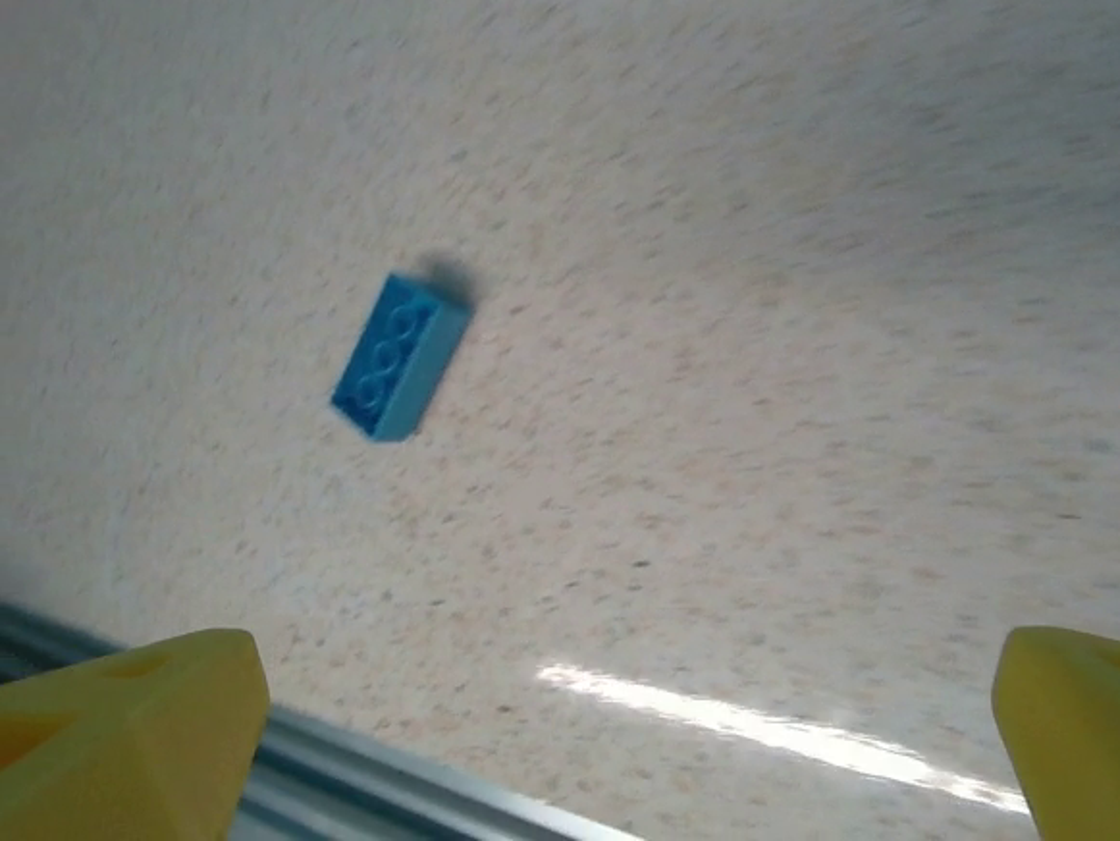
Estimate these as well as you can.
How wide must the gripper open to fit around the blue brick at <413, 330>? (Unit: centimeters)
3.8 centimeters.

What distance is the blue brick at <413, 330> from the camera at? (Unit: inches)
11.8 inches.

